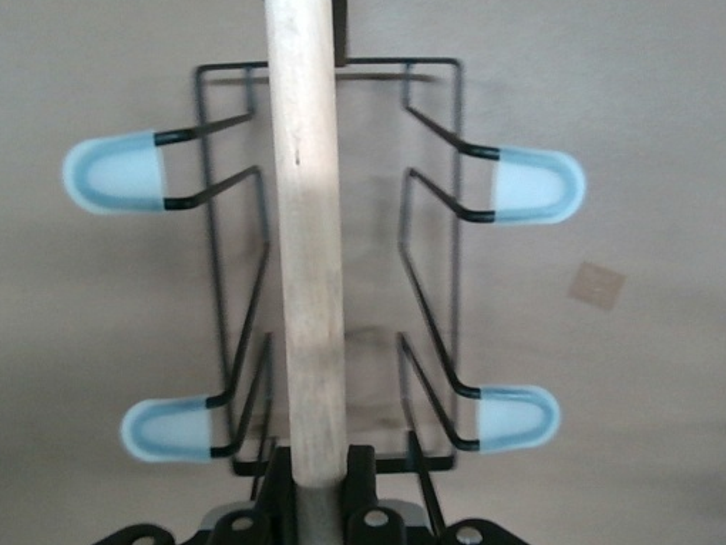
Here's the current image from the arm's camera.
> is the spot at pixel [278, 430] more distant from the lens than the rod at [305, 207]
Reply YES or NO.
YES.
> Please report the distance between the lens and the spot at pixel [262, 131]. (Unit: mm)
Approx. 302 mm.
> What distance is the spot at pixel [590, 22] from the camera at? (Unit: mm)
Approx. 299 mm.
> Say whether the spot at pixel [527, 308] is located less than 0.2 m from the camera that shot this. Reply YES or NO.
NO.
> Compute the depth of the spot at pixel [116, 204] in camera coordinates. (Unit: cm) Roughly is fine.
Approx. 14 cm.
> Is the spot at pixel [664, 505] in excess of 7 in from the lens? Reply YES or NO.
YES.
